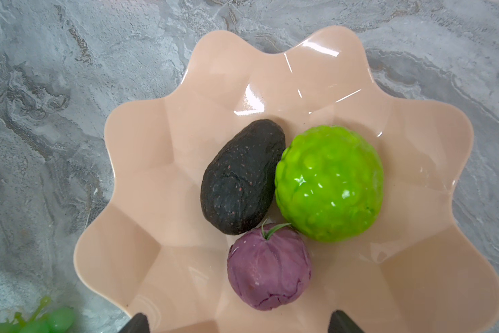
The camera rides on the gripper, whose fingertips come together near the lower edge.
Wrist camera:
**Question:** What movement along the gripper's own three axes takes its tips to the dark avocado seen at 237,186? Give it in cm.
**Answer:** 0.3 cm to the left / 2.2 cm up / 8.4 cm forward

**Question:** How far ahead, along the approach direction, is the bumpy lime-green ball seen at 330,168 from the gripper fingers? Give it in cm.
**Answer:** 6.2 cm

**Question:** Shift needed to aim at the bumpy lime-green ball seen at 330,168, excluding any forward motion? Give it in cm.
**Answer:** 5.1 cm to the right / 4.3 cm up

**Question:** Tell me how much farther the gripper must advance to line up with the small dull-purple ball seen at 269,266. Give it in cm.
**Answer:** 4.5 cm

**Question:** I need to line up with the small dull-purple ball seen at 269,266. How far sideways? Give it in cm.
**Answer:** 1.7 cm to the right

